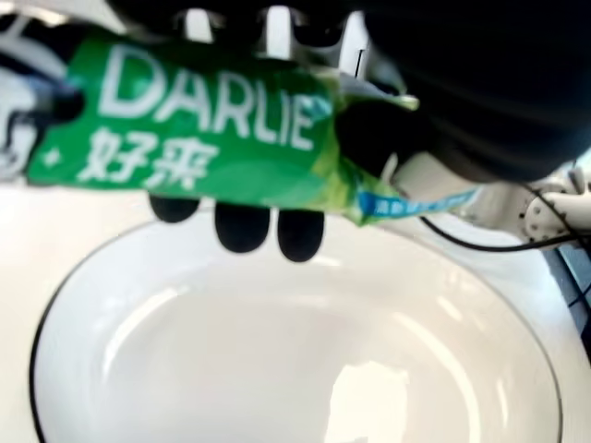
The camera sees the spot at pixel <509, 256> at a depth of 0.30m.
